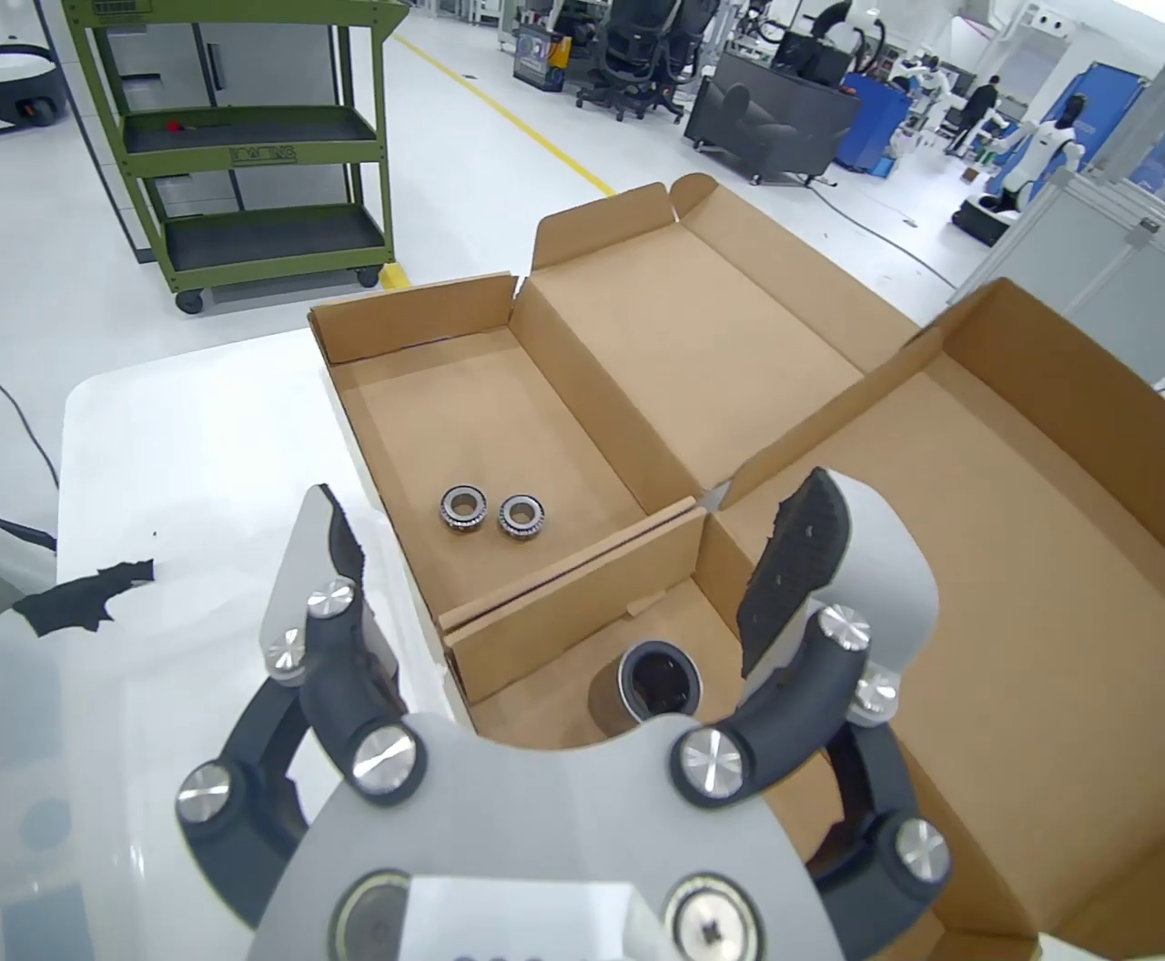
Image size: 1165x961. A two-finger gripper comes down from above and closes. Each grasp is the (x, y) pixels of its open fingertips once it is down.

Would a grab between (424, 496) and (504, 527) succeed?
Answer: No

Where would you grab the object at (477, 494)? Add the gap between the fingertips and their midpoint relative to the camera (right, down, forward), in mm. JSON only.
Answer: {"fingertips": [[449, 480], [481, 546]], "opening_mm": 68, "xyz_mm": [-86, 39, 359]}

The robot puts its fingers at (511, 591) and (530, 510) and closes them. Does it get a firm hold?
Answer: No

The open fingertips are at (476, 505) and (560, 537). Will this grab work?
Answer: No

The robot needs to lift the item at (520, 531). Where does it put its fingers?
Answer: [[492, 488], [552, 554]]

